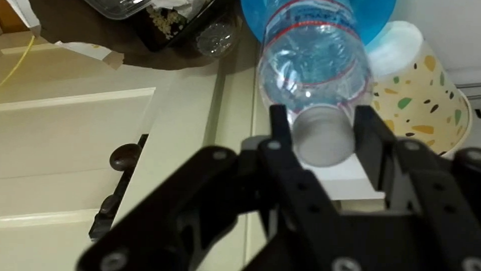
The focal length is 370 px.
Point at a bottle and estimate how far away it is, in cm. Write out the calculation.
Pixel: (315, 74)
Edges: (258, 80), (363, 47)
Size in the image = sqrt((363 - 258)^2 + (80 - 47)^2) = 110 px
Actual size ≈ 5.8 cm
Distance from the camera = focal length * actual size / size in the image = 370 * 5.8 / 110 = 19.5 cm
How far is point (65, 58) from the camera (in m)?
1.166
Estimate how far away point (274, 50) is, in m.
0.192
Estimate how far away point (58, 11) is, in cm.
46.8
